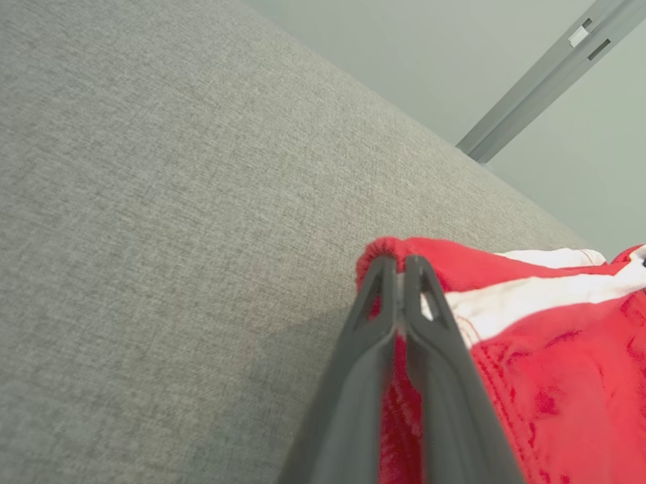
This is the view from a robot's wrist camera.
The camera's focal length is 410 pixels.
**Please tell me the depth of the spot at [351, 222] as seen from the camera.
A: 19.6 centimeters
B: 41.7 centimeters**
A

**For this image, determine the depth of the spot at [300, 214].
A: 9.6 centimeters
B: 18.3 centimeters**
B

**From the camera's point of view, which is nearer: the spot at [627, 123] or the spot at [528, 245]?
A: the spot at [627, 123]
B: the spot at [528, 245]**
B

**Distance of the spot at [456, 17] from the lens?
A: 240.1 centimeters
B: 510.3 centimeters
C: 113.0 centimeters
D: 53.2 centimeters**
D

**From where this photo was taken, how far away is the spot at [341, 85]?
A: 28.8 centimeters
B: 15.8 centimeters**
A

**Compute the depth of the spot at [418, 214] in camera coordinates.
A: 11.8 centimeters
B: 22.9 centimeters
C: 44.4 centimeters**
B

